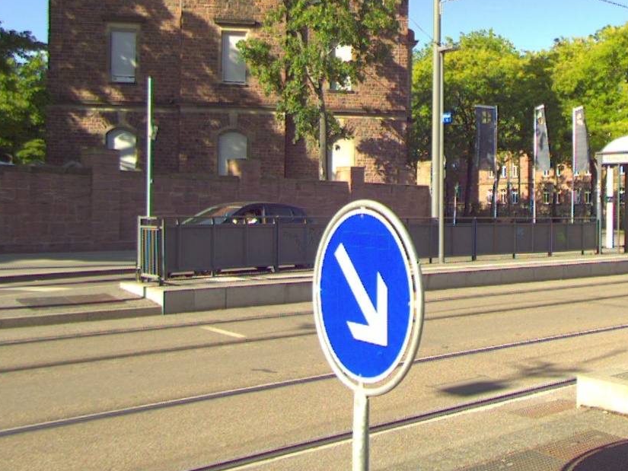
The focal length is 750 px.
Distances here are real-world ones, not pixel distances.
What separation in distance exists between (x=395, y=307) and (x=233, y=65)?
27923 millimetres

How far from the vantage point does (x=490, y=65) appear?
5333 cm

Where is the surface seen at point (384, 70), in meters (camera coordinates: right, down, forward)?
(3.62, -8.13, 37.87)

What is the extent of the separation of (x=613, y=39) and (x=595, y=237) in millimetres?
26656

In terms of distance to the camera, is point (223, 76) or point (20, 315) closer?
point (20, 315)

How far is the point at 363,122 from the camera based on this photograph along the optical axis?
3790 cm

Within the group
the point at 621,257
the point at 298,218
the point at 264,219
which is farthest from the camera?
the point at 621,257

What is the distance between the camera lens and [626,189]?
2107 centimetres

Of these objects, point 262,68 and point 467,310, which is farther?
point 262,68

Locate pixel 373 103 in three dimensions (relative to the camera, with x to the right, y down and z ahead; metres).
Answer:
(3.06, -6.49, 37.83)

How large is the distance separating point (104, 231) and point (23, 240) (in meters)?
2.16

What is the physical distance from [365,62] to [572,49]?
1865 cm

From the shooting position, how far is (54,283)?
13.1 metres

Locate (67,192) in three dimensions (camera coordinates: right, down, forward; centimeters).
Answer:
(-645, -111, 2034)

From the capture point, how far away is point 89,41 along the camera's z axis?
3654 centimetres

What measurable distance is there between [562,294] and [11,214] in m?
13.8

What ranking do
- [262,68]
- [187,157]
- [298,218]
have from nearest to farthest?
[298,218] → [262,68] → [187,157]

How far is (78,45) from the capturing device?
36.5 metres

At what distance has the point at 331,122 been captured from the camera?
32633 millimetres

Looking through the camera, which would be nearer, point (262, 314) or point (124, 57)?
point (262, 314)

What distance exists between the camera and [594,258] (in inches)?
647

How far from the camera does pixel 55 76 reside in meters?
36.5

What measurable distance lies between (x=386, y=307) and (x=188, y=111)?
27363mm
